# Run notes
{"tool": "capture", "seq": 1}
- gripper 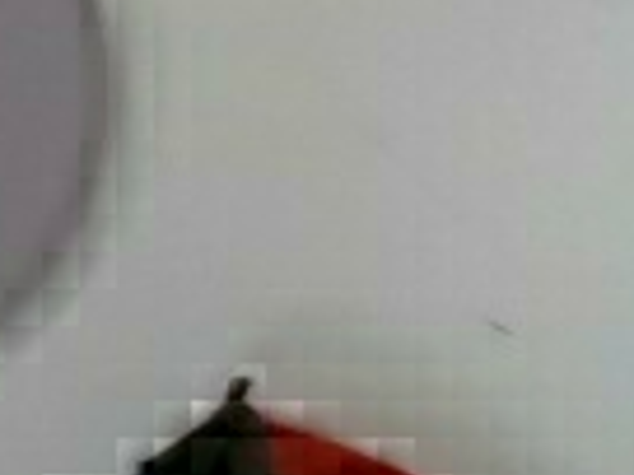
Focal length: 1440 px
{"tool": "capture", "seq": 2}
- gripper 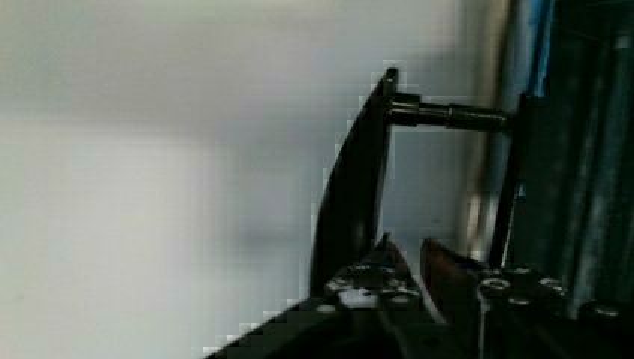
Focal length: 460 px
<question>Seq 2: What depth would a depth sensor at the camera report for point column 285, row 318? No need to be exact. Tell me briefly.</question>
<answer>Point column 285, row 318 sits about 10 centimetres away.</answer>
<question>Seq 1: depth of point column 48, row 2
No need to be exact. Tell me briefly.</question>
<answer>I'd say 54 centimetres.</answer>
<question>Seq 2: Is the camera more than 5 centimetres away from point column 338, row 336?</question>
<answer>yes</answer>
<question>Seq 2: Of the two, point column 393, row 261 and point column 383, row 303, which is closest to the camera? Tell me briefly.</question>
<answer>Point column 383, row 303, by the look of it.</answer>
